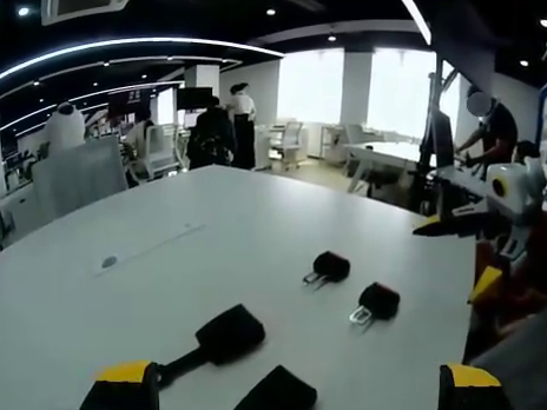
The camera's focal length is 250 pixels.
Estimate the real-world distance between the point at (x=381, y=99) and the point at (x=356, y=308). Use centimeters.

442.9 cm

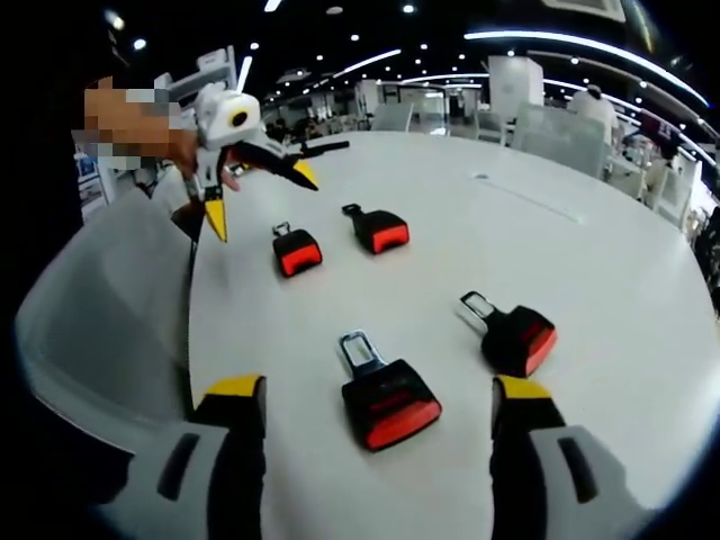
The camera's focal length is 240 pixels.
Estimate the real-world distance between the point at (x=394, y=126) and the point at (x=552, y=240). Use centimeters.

153.6 cm

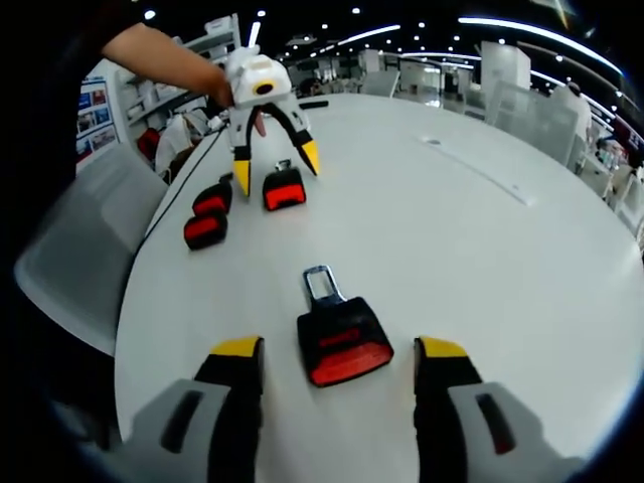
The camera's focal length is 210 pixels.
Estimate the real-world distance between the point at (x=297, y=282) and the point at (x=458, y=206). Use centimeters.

20.7 cm

